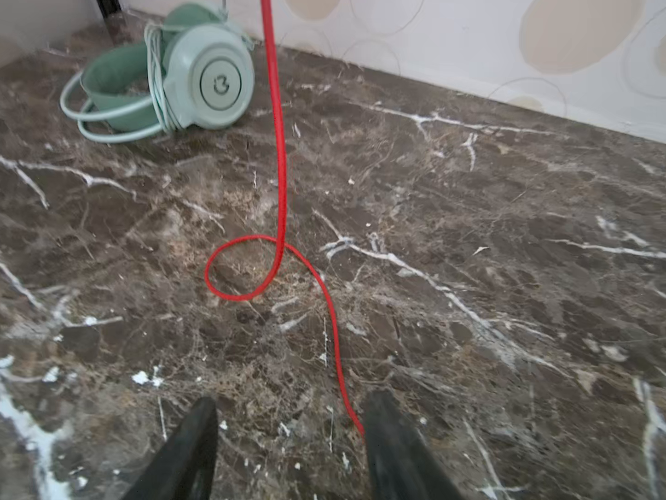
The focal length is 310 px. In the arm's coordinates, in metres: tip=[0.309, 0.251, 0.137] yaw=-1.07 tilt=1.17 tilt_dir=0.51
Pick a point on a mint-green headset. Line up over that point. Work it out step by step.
Mint-green headset: pixel (192, 57)
Where the gripper would land: (291, 460)
Error right in the image ≈ -0.096 m
Error up in the image ≈ 0.306 m
Image right, in the arm's axes = (cos(yaw), sin(yaw)) = (cos(-1.07), sin(-1.07)) = (0.480, -0.877)
Image up, in the arm's axes = (-sin(yaw), cos(yaw)) = (0.877, 0.480)
Move = error right * image right + error up * image up = -0.096 * (0.480, -0.877) + 0.306 * (0.877, 0.480) = (0.222, 0.231) m
Target = tip + move = (0.309, 0.251) + (0.222, 0.231) = (0.531, 0.482) m
Length of the move = sqrt(0.222^2 + 0.231^2) = 0.320 m
Lined up to begin with (within 0.02 m)? 0.320 >= 0.02, so no
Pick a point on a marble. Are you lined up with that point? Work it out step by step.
Marble: pixel (518, 244)
Where the gripper would land: (291, 460)
Error right in the image ≈ 0.212 m
Error up in the image ≈ 0.153 m
Image right, in the arm's axes = (cos(yaw), sin(yaw)) = (cos(-1.07), sin(-1.07)) = (0.480, -0.877)
Image up, in the arm's axes = (-sin(yaw), cos(yaw)) = (0.877, 0.480)
Move = error right * image right + error up * image up = 0.212 * (0.480, -0.877) + 0.153 * (0.877, 0.480) = (0.236, -0.112) m
Target = tip + move = (0.309, 0.251) + (0.236, -0.112) = (0.545, 0.139) m
Length of the move = sqrt(0.236^2 + (-0.112)^2) = 0.261 m
Lined up (within 0.02 m)? 0.261 >= 0.02, so no
